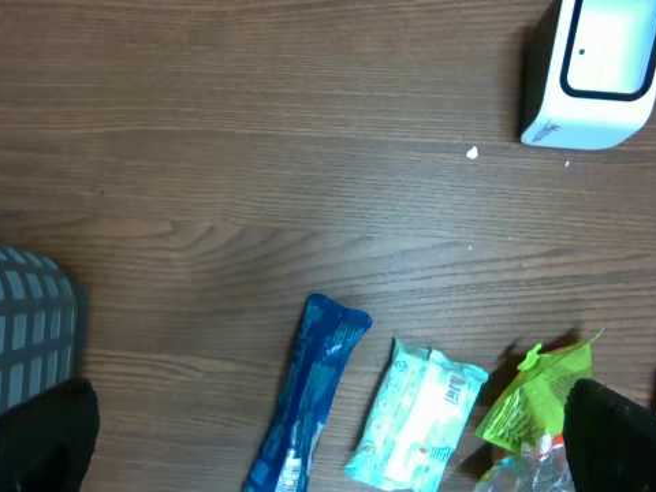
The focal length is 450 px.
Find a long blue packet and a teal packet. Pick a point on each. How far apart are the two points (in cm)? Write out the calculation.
Long blue packet: pixel (336, 325), depth ≈ 37.7 cm
Teal packet: pixel (429, 388), depth ≈ 37.3 cm
Difference across the image ≈ 9.4 cm
Depth difference = 37.7 - 37.3 = 0.4 cm
Total distance = √(difference across the image² + depth difference²) = √(9.4² + 0.4²) = 9.4 cm
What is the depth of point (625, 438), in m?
0.071
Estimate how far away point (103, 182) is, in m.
0.422
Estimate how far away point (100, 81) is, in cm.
42.8
